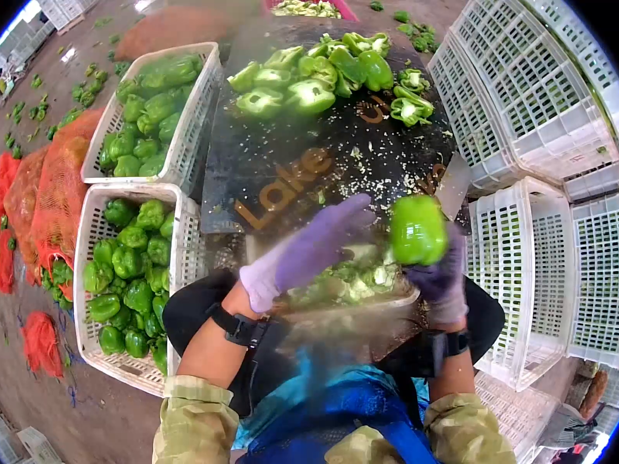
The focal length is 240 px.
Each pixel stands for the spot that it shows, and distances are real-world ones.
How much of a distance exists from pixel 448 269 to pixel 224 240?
0.631 meters

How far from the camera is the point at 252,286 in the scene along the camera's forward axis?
26.2 centimetres

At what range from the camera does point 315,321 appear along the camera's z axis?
0.701 meters

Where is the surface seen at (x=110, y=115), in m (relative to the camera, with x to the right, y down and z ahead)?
(-0.633, -0.401, 0.500)

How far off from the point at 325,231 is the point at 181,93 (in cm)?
61.3

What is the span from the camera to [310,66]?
443 mm

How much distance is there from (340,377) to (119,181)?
2.148ft

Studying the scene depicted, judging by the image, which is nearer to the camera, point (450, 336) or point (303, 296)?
point (450, 336)

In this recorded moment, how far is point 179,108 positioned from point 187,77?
0.097 metres

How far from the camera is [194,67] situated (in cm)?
49.5

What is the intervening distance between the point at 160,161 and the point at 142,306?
40.4cm

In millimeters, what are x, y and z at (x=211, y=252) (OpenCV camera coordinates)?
(-309, 62, 707)

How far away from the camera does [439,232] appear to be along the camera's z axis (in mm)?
261

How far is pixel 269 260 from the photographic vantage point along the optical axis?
10.45 inches

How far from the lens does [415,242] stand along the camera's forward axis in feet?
0.860

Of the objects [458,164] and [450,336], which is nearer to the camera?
[450,336]

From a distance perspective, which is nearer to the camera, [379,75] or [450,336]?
[450,336]

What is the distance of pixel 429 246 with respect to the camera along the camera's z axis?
25.9cm

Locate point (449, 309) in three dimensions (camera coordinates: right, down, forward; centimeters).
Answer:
(19.7, 10.4, 28.0)

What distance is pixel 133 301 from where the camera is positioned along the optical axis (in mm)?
519

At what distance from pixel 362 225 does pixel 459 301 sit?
0.588ft
